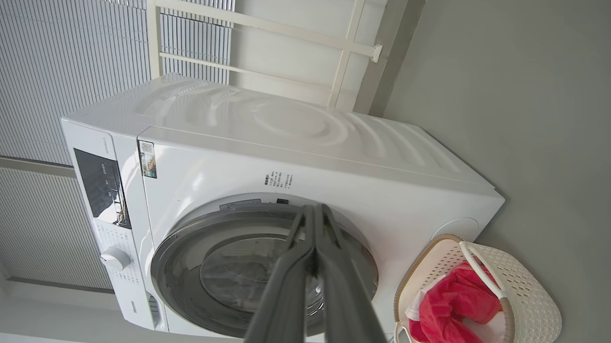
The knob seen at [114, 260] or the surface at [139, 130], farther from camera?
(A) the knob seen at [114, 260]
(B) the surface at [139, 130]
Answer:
(A) the knob seen at [114, 260]
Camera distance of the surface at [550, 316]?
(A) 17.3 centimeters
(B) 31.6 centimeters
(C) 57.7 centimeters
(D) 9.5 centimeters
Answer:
(B) 31.6 centimeters
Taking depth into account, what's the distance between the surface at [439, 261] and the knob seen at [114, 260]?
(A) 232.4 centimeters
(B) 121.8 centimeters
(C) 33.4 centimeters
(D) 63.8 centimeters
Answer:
(D) 63.8 centimeters
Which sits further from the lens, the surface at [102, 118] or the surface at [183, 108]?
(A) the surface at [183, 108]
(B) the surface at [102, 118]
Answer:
(A) the surface at [183, 108]
